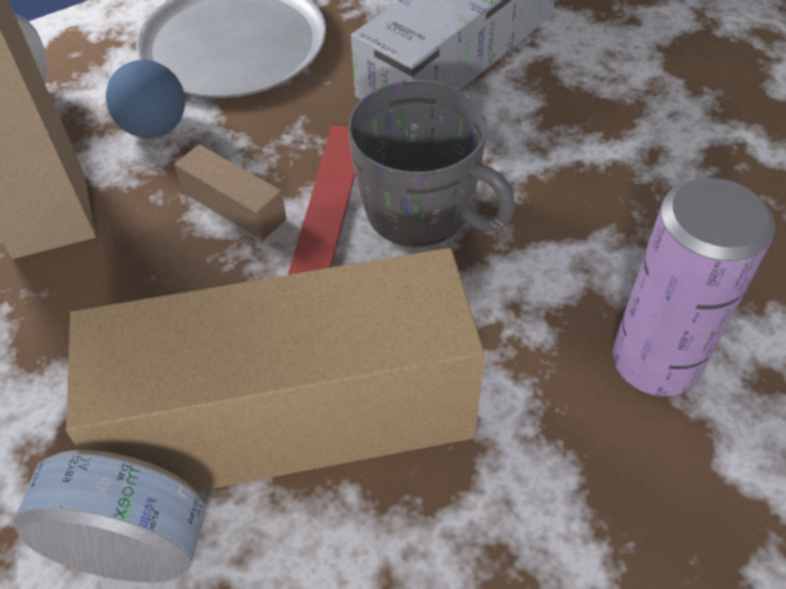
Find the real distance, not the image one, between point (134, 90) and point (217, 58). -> ~0.12 metres
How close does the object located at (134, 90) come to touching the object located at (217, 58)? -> ~0.01 metres
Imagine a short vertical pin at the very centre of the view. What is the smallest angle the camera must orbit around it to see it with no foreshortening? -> ~53 deg
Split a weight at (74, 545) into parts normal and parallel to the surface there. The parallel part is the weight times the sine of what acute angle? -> ~90 deg
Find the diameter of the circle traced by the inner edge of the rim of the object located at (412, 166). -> ~0.08 metres
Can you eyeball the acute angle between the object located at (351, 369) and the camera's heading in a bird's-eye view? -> ~80 deg
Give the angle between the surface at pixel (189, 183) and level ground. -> ~90 deg
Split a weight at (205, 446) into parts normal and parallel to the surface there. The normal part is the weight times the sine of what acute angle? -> ~0 deg
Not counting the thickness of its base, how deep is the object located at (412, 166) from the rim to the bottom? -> ~0.07 metres
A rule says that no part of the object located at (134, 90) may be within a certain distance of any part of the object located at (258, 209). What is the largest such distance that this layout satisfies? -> ~0.04 metres
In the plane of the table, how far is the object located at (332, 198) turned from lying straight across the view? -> ~81 deg
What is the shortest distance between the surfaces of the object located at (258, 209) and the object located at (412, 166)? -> ~0.05 metres
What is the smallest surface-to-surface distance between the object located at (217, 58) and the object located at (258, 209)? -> ~0.07 metres
